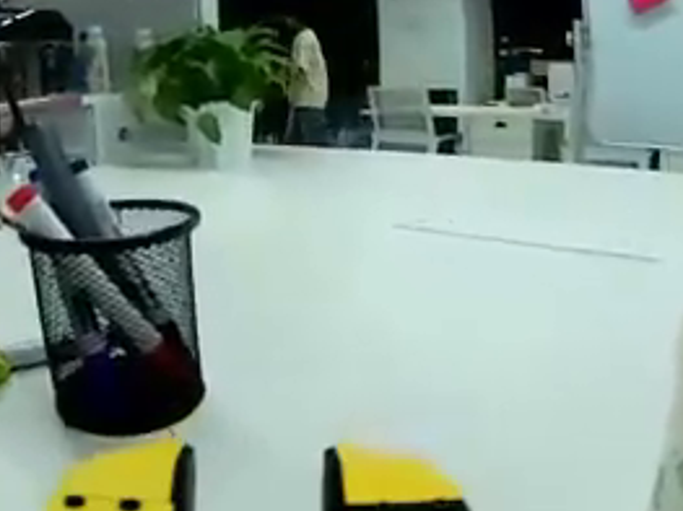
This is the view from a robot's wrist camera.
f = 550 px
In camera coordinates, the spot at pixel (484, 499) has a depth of 20.0 centimetres.
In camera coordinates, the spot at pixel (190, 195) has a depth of 82.9 centimetres.
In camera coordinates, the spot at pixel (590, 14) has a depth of 114.0 centimetres.
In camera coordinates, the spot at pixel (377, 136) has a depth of 370.4 centimetres.
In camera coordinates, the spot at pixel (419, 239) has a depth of 57.0 centimetres.
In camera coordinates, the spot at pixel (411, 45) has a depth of 594.2 centimetres.
